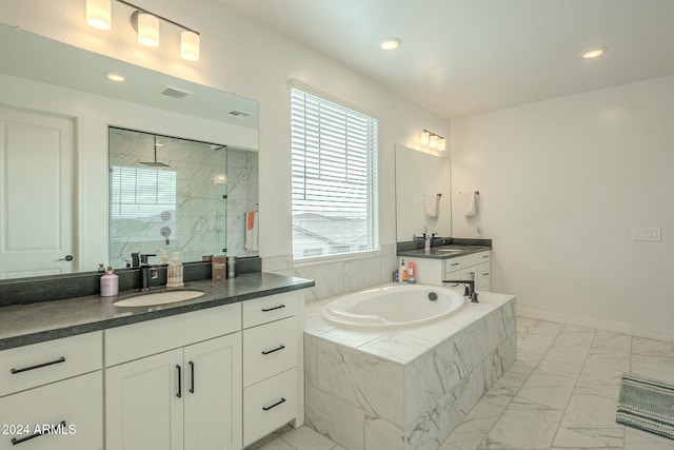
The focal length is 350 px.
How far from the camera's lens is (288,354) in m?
1.90

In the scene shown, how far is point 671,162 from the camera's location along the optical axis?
10.8 feet

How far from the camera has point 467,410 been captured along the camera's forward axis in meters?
2.11

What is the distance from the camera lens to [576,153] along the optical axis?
3771 mm

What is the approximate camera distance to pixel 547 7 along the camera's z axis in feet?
7.29

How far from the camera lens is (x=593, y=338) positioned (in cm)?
341

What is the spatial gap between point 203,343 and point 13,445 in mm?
638

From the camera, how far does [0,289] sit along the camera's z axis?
1.42 meters

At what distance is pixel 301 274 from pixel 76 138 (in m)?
1.61

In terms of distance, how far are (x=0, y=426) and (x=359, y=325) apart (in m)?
1.54

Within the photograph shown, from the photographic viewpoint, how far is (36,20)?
1526 millimetres

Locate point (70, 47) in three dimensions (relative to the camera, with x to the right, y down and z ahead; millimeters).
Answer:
(-1239, -821, 1604)

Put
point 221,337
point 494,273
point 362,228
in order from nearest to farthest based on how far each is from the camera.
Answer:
point 221,337 < point 362,228 < point 494,273

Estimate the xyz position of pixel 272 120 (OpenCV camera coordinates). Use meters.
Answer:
(-0.46, -0.74, 2.46)

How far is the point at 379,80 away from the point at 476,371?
2662 mm

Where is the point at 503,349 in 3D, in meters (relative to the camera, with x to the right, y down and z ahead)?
(1.29, 0.96, 2.67)

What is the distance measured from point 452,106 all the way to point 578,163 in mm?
1514

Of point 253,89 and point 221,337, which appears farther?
point 253,89

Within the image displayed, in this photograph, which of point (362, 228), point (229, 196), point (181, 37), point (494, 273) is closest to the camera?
point (181, 37)

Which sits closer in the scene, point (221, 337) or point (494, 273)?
point (221, 337)

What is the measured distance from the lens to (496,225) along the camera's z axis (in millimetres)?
4352

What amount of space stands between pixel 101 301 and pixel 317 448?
50.5 inches

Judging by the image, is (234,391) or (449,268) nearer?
(234,391)
